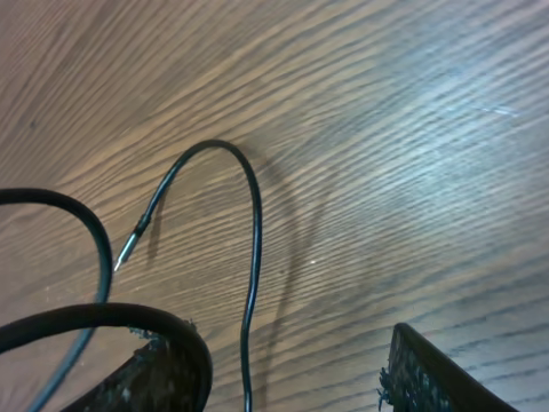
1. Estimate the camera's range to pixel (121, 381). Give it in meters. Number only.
0.066
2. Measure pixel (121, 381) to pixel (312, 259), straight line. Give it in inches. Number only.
6.4
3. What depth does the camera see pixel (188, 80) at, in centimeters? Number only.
26.2
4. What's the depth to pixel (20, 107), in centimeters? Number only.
37.5
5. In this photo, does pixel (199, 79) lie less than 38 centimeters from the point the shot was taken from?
Yes.
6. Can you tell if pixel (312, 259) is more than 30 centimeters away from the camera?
No.
